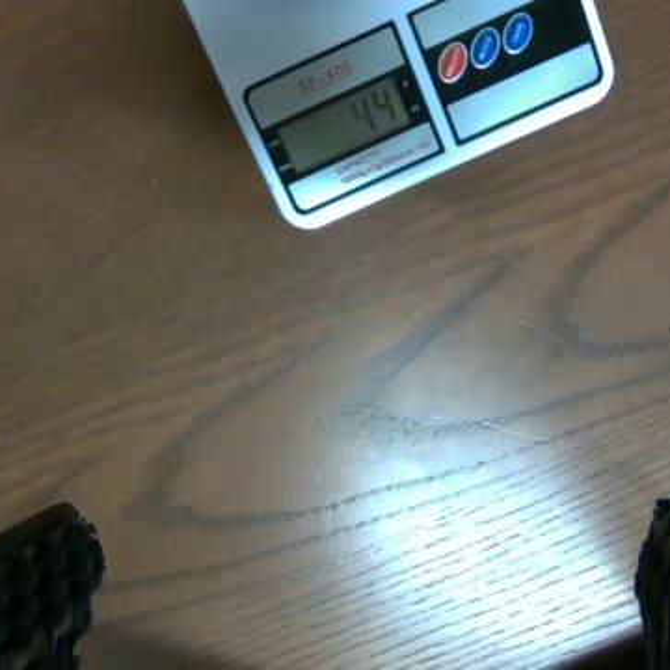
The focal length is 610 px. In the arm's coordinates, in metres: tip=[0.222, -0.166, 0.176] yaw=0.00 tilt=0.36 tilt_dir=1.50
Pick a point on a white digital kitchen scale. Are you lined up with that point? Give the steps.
White digital kitchen scale: at (380, 86)
Spot straight below the gripper: (361, 370)
Error right in the picture ≈ 0.007 m
Error up in the picture ≈ 0.121 m
Picture right, in the arm's axes = (cos(yaw), sin(yaw)) = (cos(0.00), sin(0.00)) = (1.000, 0.000)
Picture up, in the arm's axes = (-sin(yaw), cos(yaw)) = (0.000, 1.000)
Move = error right × picture right + error up × picture up = 0.007 × (1.000, 0.000) + 0.121 × (0.000, 1.000) = (0.007, 0.121) m
Target = tip + move = (0.222, -0.166) + (0.007, 0.121) = (0.229, -0.045) m
Length of the move = √(0.007² + 0.121²) = 0.121 m
Lined up (within 0.02 m)? 0.121 ≥ 0.02, so no
